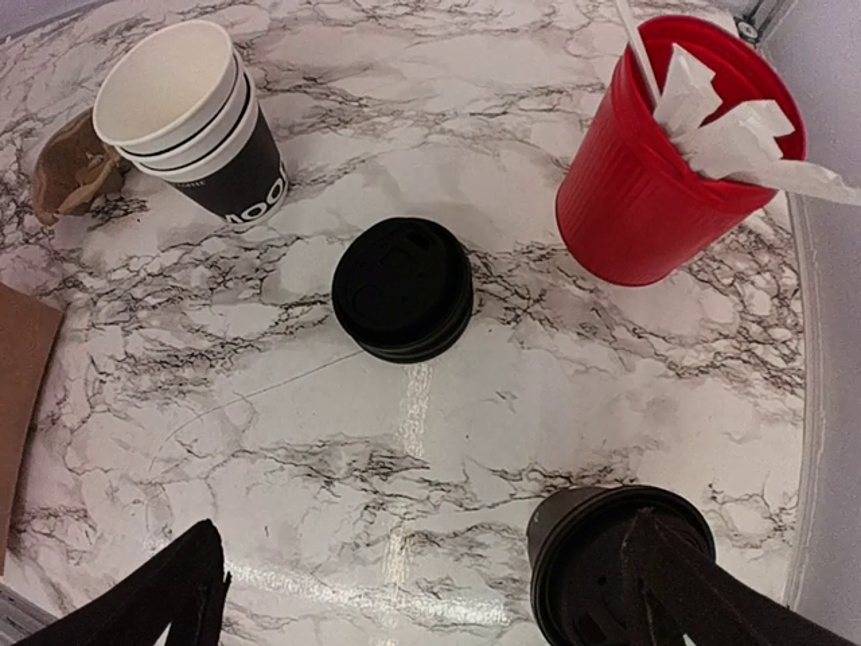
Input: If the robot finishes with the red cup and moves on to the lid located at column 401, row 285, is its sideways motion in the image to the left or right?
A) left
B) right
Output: A
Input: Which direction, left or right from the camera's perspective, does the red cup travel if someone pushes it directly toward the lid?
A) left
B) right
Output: A
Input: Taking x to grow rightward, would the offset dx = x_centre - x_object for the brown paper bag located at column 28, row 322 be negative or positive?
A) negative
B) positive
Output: B
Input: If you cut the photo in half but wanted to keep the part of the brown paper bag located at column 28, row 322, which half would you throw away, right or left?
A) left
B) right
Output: B
